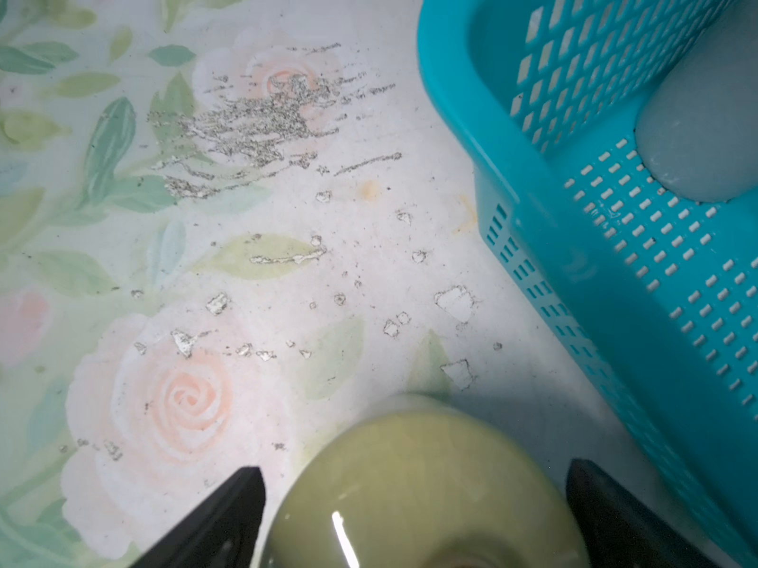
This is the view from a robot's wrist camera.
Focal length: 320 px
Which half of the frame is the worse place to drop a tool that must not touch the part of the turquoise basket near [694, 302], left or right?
right
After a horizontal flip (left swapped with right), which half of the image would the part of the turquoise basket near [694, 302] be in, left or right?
left
